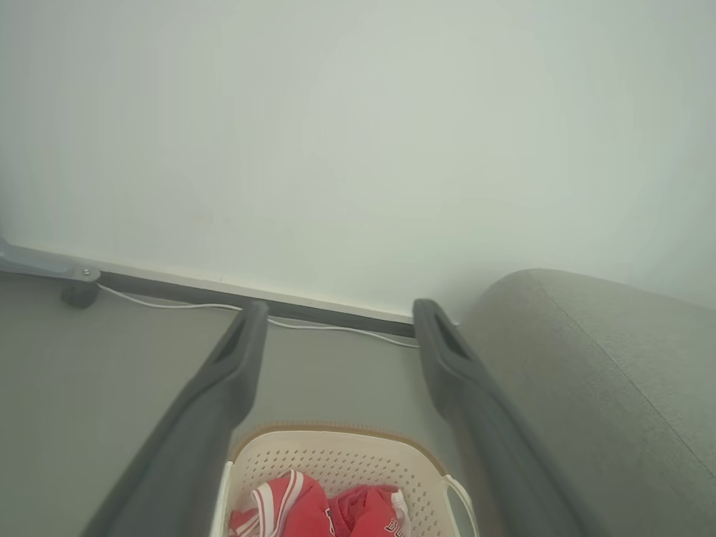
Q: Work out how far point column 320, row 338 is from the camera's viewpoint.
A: roughly 845 mm
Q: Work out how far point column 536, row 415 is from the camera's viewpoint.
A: roughly 554 mm
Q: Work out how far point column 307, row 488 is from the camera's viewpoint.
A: roughly 467 mm
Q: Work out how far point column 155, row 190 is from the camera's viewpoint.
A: roughly 654 mm
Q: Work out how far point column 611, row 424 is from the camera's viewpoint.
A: roughly 455 mm
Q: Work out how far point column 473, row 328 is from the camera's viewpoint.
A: roughly 746 mm
